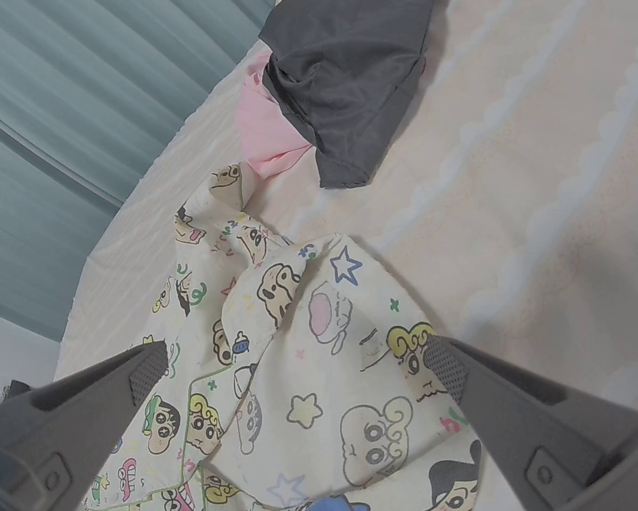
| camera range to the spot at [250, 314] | 208 mm |
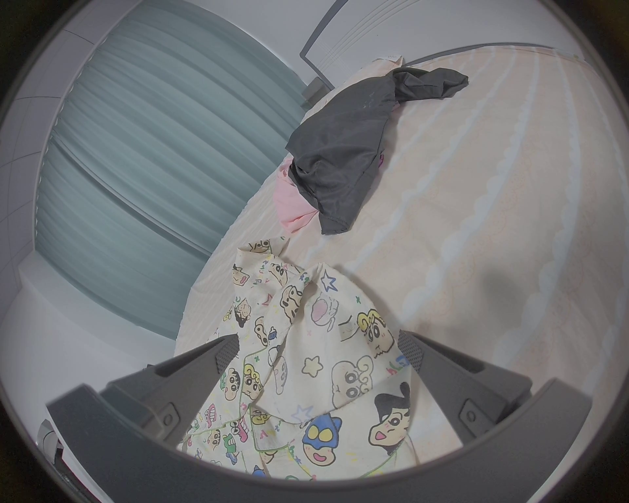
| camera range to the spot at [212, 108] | 937 mm |
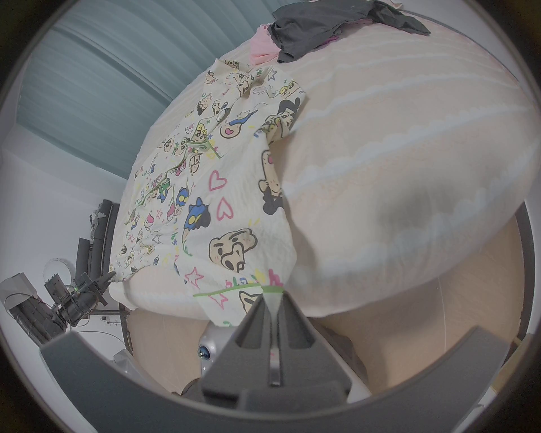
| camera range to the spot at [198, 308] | 154 mm |
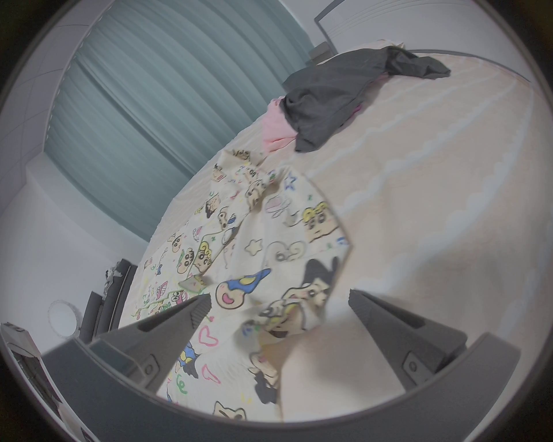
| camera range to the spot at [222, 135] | 1279 mm |
